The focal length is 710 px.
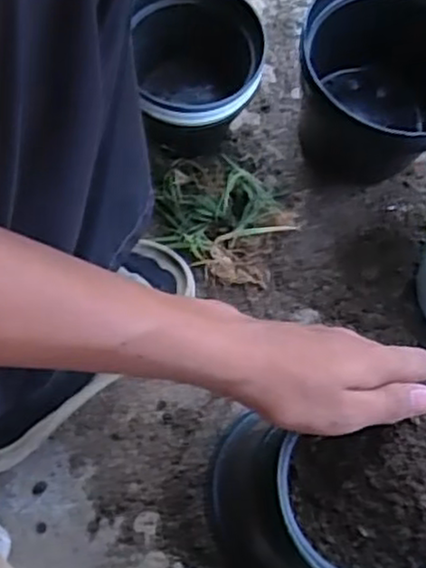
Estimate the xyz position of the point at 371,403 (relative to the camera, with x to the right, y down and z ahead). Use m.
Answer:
(0.091, 0.069, 0.413)

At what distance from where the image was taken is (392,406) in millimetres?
419

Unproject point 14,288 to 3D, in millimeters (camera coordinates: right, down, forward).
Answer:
(-82, 2, 293)

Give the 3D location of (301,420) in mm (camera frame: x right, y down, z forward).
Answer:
(49, 76, 399)

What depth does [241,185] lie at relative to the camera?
693mm

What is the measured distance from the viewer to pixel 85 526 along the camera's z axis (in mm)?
612

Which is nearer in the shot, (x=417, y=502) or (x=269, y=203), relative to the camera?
(x=417, y=502)

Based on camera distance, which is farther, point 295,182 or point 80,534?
point 295,182

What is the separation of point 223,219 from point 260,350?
296 millimetres

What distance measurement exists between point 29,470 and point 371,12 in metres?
0.522

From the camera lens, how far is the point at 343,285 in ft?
2.280

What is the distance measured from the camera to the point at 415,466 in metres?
0.425

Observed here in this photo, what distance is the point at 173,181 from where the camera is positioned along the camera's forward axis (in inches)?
26.89

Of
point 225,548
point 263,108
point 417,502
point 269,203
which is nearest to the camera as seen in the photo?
point 417,502

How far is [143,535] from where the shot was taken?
2.007 ft

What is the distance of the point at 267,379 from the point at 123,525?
296 millimetres

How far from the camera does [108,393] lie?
648mm

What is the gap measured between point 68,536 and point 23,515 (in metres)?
0.043

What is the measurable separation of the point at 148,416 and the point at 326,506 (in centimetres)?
24.1

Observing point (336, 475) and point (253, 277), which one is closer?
point (336, 475)

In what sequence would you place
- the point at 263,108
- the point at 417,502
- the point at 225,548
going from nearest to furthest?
the point at 417,502 < the point at 225,548 < the point at 263,108

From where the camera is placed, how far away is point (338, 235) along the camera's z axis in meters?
0.713

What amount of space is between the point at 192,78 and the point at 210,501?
1.327 ft
